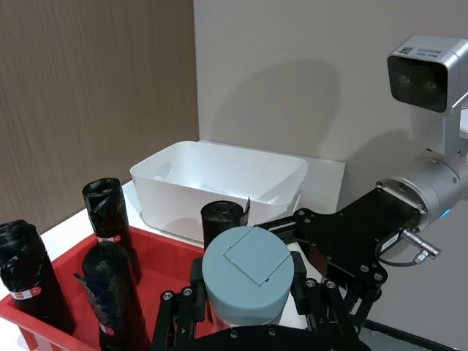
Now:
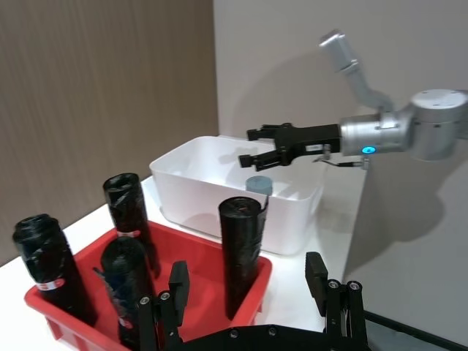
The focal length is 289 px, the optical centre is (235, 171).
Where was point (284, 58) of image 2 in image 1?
[264, 65]
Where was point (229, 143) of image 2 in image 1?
[211, 149]
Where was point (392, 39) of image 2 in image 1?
[366, 49]
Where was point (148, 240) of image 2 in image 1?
[129, 245]
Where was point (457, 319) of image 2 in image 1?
[427, 316]
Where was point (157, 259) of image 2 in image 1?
[138, 265]
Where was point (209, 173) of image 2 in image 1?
[190, 178]
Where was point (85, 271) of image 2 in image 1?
[63, 278]
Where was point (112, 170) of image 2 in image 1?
[90, 175]
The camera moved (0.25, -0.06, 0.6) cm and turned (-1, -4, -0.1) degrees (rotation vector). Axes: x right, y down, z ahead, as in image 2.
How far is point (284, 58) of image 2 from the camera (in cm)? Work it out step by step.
Same point in image 1: (264, 65)
Lens distortion: small
Corrected for the turn = (264, 65) rotated by (1, 4, 0.1) degrees = (285, 58)
Parallax in x = 285 - 284 = 1 px, too small to triangulate
Estimated depth: about 81.1 cm
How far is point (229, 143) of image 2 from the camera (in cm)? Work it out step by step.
Same point in image 1: (211, 149)
Lens distortion: small
Corrected for the turn = (211, 149) rotated by (1, 4, 0.1) degrees = (231, 144)
Parallax in x = 231 - 229 = 2 px, too small to triangulate
Estimated depth: about 64.4 cm
